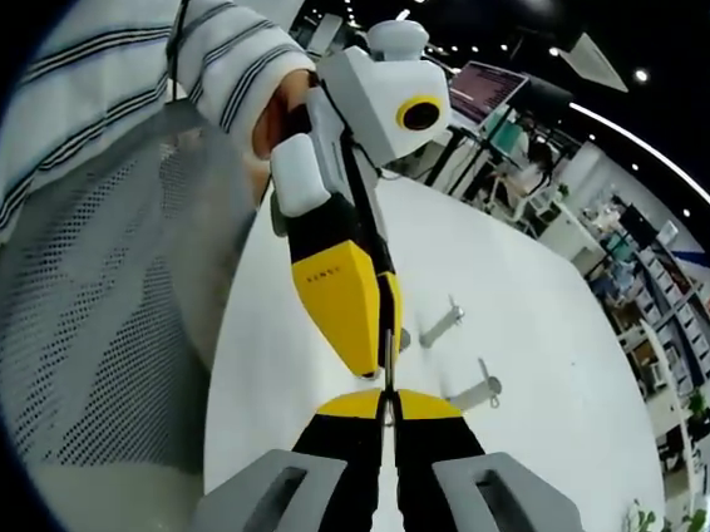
**camera to the surface at <497, 176> distance pls**
approx. 2066 mm

**What's the distance to the surface at <276, 269> from the camera position?**
approx. 275 mm

**How far is the surface at <439, 95> from me, looking through this camera?**
approx. 121 mm

**Depth to the surface at <330, 389>, please.**
approx. 207 mm

**What distance separates the surface at <458, 369> from the camera?**
approx. 270 mm

